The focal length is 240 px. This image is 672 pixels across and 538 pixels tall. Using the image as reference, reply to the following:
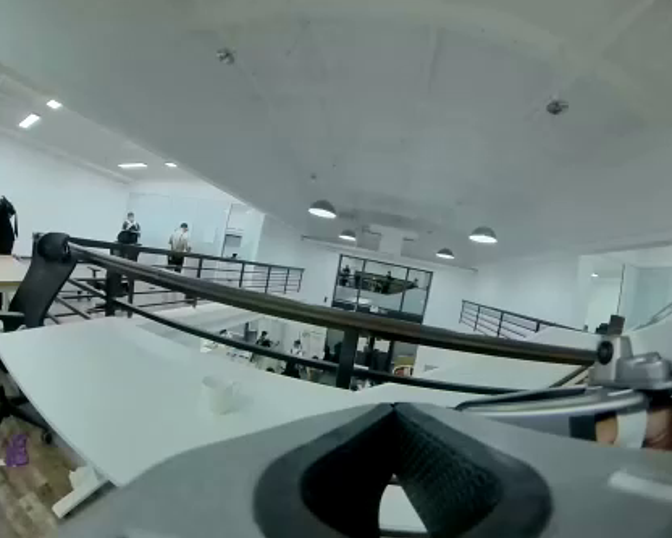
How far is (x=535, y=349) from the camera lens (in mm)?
769

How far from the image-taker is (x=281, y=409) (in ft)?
2.050

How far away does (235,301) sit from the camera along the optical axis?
993mm

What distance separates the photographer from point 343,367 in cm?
89.4

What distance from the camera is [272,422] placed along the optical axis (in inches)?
21.95

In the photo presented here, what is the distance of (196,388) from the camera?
0.651 metres

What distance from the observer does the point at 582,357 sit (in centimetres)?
72.2

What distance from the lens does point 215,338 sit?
1.049 metres
